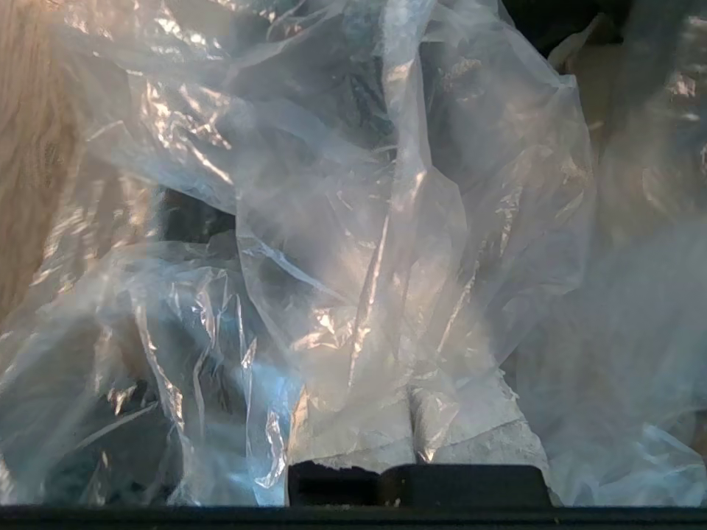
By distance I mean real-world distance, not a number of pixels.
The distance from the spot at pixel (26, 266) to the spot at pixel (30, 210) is 7.2cm.
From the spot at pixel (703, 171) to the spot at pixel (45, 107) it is 60.7cm.
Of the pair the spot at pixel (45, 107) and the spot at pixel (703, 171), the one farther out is the spot at pixel (45, 107).
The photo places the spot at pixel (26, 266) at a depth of 56.3cm.
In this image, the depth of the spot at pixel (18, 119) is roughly 51.2cm.
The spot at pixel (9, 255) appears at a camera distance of 56.7cm.
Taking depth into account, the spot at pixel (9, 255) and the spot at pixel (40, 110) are 18.6cm apart.
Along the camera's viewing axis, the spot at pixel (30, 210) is 53.9cm out.
